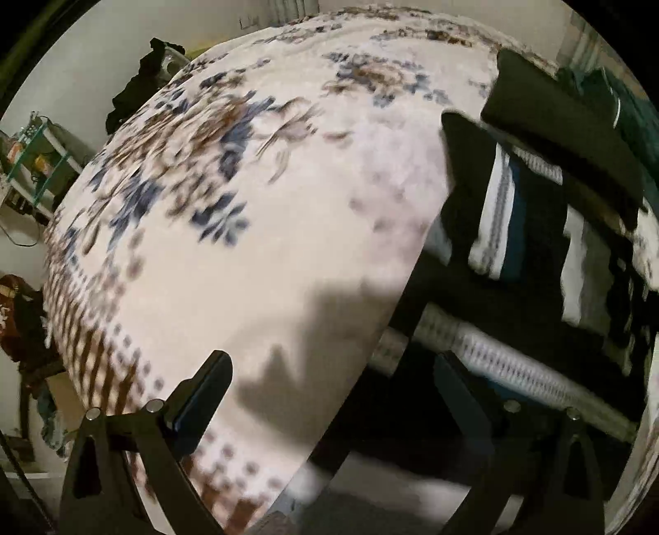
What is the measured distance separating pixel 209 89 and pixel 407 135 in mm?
353

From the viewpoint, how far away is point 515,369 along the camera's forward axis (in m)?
0.147

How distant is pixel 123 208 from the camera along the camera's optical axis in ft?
0.747

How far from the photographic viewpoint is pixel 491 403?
64mm

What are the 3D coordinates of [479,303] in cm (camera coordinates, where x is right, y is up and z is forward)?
(11.2, -1.9, 16.6)

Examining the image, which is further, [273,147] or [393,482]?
[273,147]

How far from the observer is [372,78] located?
0.928 ft

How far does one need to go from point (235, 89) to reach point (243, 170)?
0.705ft

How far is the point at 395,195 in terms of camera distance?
0.206 metres

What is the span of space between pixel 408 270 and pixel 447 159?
0.141 meters

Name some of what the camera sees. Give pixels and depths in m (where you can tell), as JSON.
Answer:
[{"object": "folded black garment", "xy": [564, 136]}, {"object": "green-framed shelf", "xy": [41, 165]}, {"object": "bedspread", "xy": [255, 255], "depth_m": 0.193}]

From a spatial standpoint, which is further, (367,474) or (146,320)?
(146,320)

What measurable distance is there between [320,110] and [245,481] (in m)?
0.379

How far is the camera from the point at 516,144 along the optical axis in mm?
227

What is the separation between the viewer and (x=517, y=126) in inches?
8.11

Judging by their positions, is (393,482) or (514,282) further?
(514,282)

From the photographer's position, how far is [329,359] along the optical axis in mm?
166

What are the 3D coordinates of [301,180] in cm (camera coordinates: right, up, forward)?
(-2.7, 8.9, 21.6)
